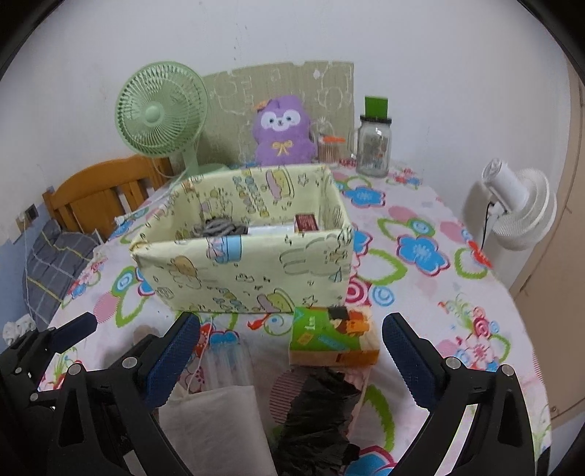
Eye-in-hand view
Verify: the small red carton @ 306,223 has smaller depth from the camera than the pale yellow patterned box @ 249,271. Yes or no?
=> no
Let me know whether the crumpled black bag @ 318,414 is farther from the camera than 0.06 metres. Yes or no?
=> yes
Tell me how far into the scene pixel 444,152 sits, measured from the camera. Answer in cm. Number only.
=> 52.2
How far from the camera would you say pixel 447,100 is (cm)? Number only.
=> 41.8
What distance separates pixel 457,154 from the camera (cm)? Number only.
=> 51.6
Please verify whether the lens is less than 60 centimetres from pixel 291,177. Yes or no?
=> yes
